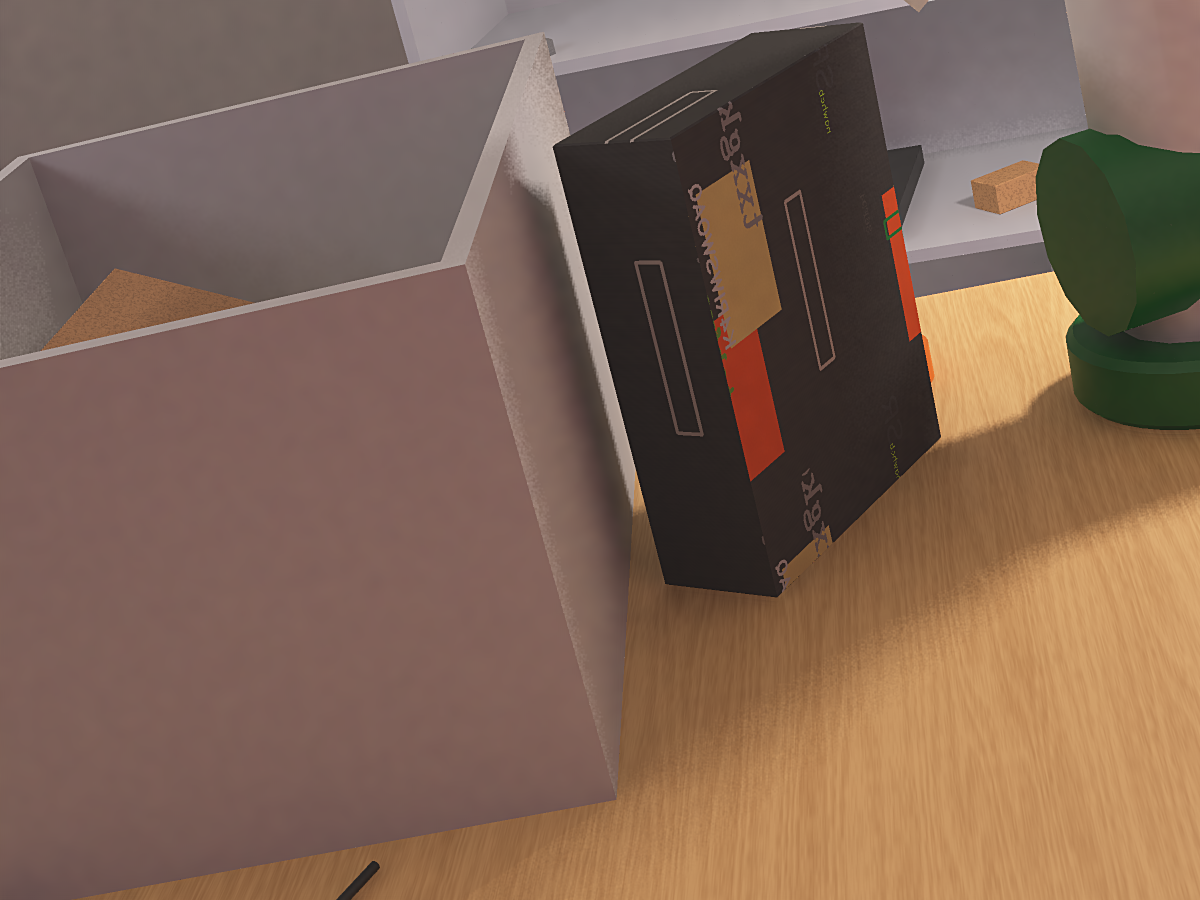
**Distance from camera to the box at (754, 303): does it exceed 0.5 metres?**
yep

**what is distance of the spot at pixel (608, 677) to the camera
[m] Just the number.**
0.774

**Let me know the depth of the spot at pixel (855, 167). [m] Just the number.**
0.880

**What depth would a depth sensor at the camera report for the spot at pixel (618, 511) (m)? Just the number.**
0.912

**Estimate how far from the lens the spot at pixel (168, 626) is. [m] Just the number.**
0.709

